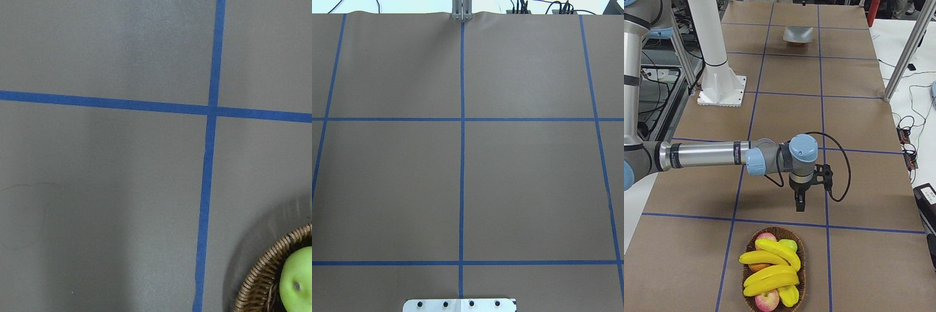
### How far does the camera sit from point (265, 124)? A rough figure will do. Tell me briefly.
It's roughly 323 millimeters from the lens.

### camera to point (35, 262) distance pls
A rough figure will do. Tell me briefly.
Its depth is about 320 millimeters.

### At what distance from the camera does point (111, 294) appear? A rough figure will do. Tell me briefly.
That's 321 millimeters.

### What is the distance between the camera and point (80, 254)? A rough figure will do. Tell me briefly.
Roughly 320 millimeters from the viewpoint.

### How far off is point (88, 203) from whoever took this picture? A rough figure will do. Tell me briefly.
Its depth is about 320 millimeters.

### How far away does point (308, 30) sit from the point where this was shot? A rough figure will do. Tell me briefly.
323 millimeters, roughly.

